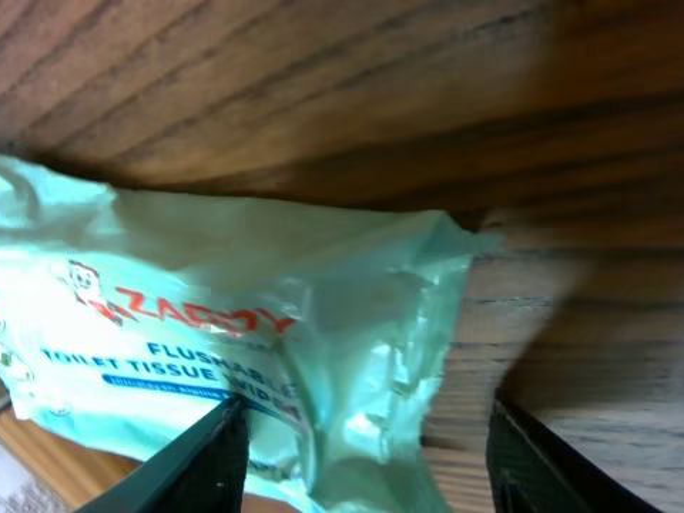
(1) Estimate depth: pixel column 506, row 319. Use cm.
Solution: 8.2 centimeters from the camera.
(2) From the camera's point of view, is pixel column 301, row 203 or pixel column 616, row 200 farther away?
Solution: I'd go with pixel column 301, row 203.
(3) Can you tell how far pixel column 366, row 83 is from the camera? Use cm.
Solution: Around 6.9 centimeters.
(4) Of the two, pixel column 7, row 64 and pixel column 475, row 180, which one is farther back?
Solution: The more distant is pixel column 7, row 64.
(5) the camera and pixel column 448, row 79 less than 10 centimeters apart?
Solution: yes
